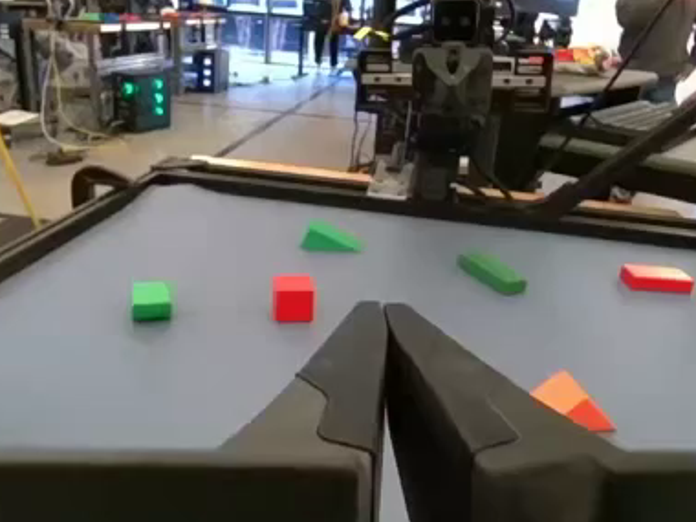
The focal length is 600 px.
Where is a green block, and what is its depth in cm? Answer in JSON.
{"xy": [480, 264], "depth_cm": 58.5}
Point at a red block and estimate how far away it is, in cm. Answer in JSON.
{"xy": [293, 286], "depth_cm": 47.9}
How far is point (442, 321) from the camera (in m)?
0.499
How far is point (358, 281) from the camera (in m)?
0.561
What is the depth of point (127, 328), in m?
0.454
